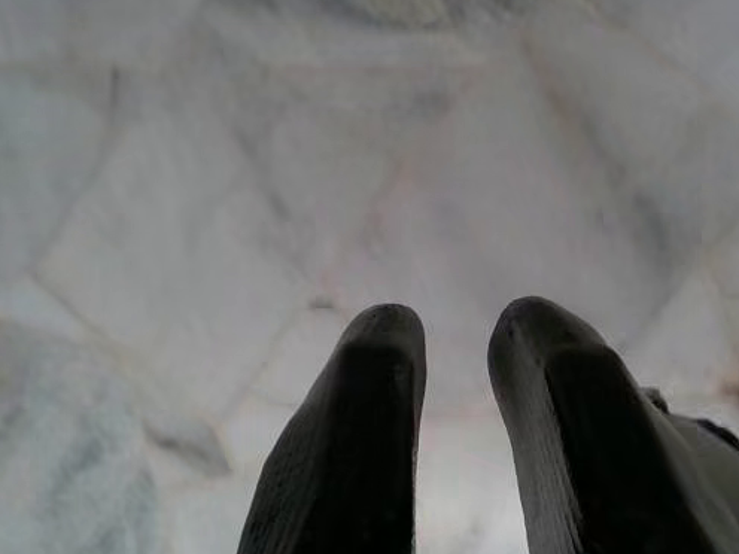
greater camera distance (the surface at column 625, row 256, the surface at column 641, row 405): the surface at column 625, row 256
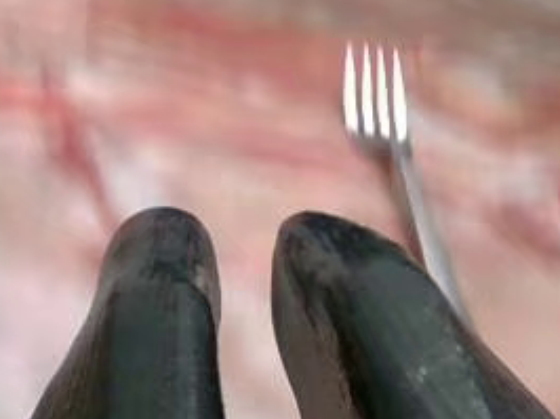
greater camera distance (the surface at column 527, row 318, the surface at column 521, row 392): the surface at column 527, row 318
